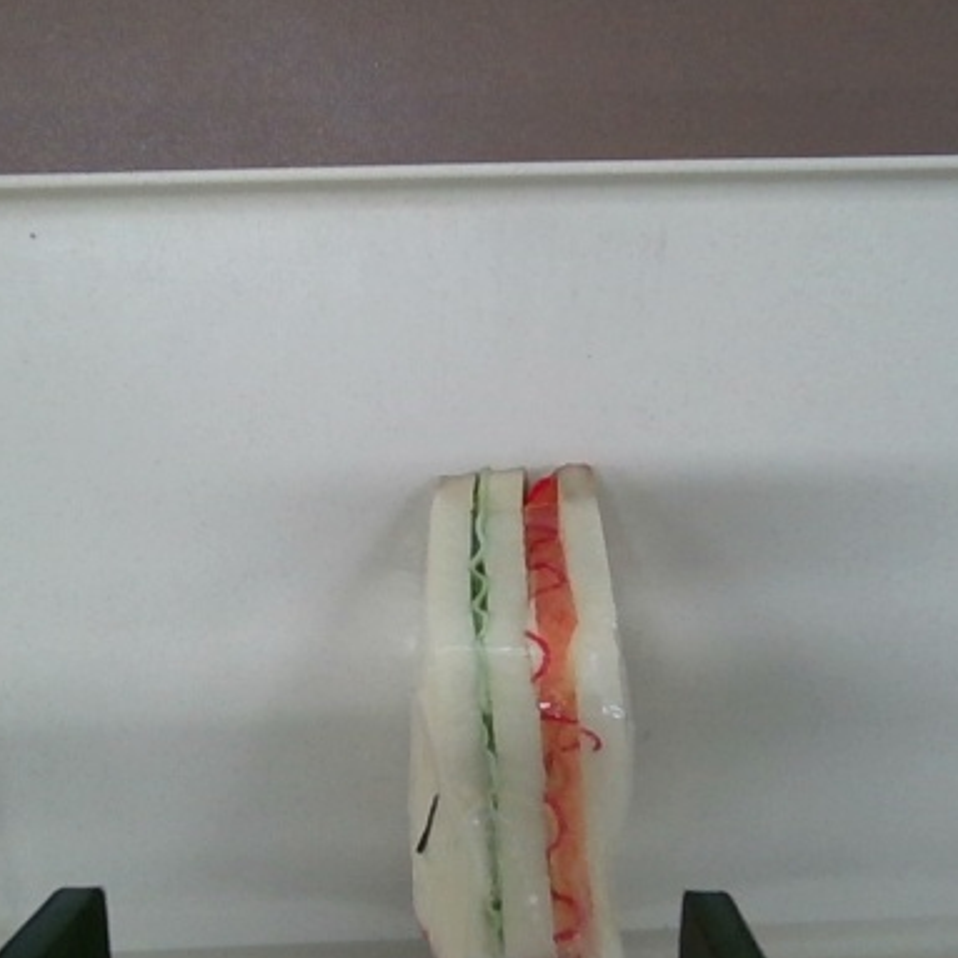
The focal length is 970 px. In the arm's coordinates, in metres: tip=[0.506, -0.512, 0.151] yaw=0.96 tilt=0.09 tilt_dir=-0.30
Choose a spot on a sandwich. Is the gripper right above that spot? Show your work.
Sandwich: pixel (524, 744)
Spot straight below the gripper: (415, 710)
Offset right in the picture ≈ 0.027 m
Offset up in the picture ≈ -0.003 m
Picture right, in the arm's axes = (cos(yaw), sin(yaw)) = (cos(0.96), sin(0.96)) = (0.574, 0.819)
Picture up, in the arm's axes = (-sin(yaw), cos(yaw)) = (-0.819, 0.574)
Move = offset right × picture right + offset up × picture up = 0.027 × (0.574, 0.819) + (-0.003) × (-0.819, 0.574) = (0.018, 0.020) m
Goal = tip + move = (0.506, -0.512) + (0.018, 0.020) = (0.524, -0.492) m
Length of the move = √(0.018² + 0.020²) = 0.027 m
Lined up (within 0.02 m)? 0.027 ≥ 0.02, so no
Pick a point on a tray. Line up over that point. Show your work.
Tray: pixel (118, 484)
Spot straight below the gripper: (415, 710)
Offset right in the picture ≈ -0.088 m
Offset up in the picture ≈ 0.052 m
Picture right, in the arm's axes = (cos(yaw), sin(yaw)) = (cos(0.96), sin(0.96)) = (0.574, 0.819)
Picture up, in the arm's axes = (-sin(yaw), cos(yaw)) = (-0.819, 0.574)
Move = offset right × picture right + offset up × picture up = -0.088 × (0.574, 0.819) + 0.052 × (-0.819, 0.574) = (-0.093, -0.042) m
Goal = tip + move = (0.506, -0.512) + (-0.093, -0.042) = (0.413, -0.554) m
Length of the move = √((-0.093)² + (-0.042)²) = 0.102 m
Lined up before the move (within 0.02 m)? 0.102 ≥ 0.02, so no
